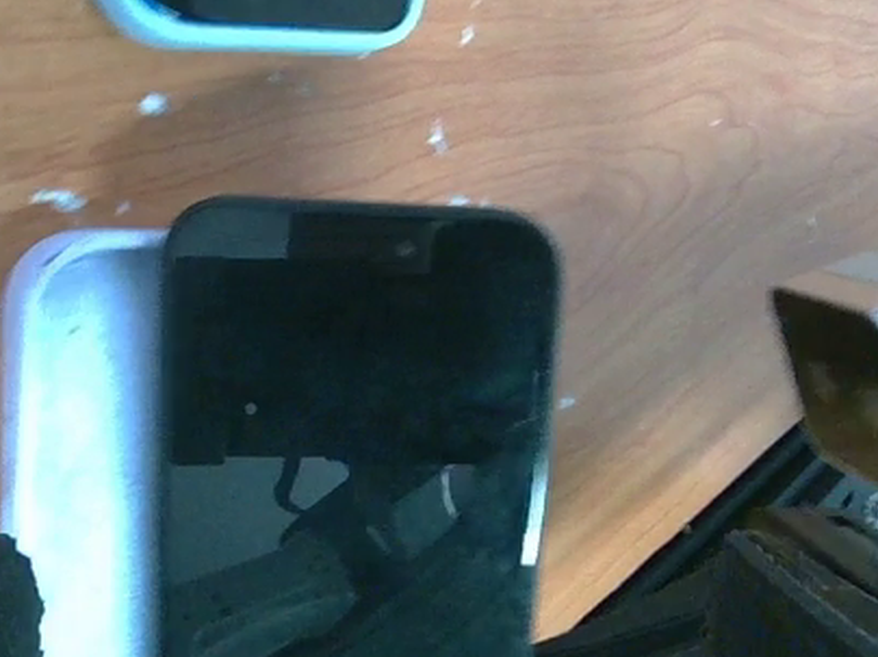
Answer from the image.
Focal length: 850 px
The z-distance from the camera to the case at column 79, row 491 is 15.6 cm.
To grasp the case at column 79, row 491, the jaws have to slide left.
Right now, the phone at column 358, row 447 is 5.4 cm from the gripper tips.
